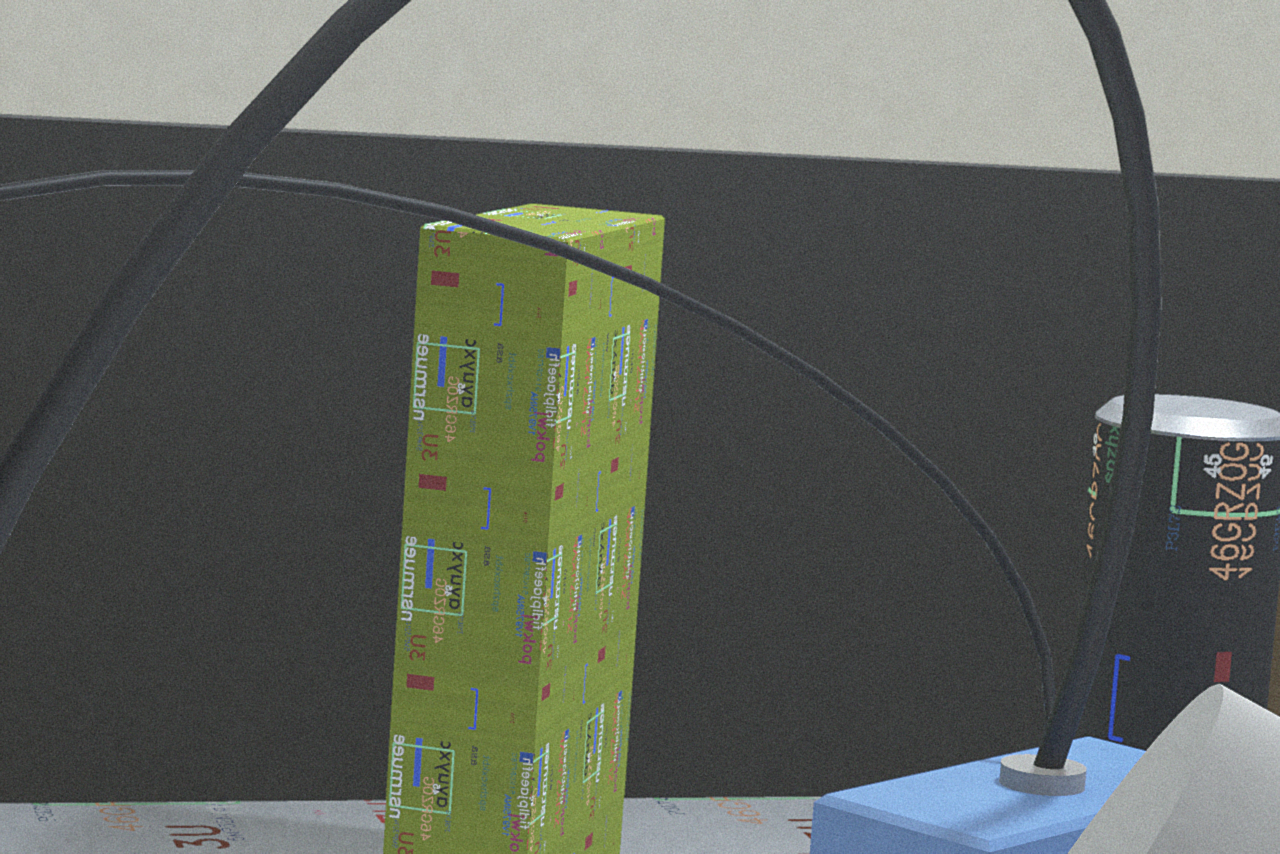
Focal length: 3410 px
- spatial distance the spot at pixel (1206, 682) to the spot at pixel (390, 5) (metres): 0.39
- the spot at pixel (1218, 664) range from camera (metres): 0.90
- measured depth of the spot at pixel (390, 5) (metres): 0.60
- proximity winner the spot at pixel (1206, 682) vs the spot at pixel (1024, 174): spot at pixel (1206, 682)
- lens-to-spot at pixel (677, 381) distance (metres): 1.36
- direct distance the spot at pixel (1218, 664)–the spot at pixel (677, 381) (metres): 0.48
